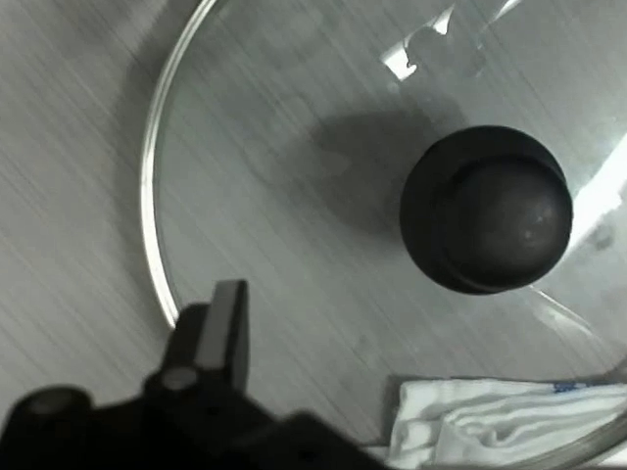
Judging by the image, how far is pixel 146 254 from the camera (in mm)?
294

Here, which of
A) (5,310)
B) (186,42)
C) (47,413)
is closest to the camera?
(47,413)

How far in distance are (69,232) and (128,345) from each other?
5.4cm

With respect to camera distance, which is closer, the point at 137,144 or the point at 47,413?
the point at 47,413

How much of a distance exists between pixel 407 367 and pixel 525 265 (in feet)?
0.310

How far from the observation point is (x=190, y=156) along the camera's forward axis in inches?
11.27

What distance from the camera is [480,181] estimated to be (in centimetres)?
23.2

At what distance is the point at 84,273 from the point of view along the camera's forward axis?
0.296 m

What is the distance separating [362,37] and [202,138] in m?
0.074

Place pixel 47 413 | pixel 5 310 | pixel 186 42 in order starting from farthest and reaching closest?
pixel 5 310 → pixel 186 42 → pixel 47 413

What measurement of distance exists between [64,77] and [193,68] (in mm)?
50

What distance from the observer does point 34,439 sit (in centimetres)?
10.0

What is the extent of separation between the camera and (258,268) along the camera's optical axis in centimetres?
29.9

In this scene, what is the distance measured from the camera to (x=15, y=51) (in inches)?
10.78

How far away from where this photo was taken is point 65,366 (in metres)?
0.306

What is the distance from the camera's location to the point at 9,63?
27.5 cm

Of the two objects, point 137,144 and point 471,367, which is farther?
point 471,367

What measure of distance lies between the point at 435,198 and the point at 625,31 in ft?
0.371

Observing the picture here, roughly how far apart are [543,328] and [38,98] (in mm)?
228

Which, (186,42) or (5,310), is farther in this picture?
(5,310)

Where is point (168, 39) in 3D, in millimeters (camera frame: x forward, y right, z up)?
(275, -56, 75)

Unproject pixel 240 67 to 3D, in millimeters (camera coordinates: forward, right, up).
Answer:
(278, -28, 65)

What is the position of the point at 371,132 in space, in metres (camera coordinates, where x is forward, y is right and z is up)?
(0.287, 0.023, 0.041)
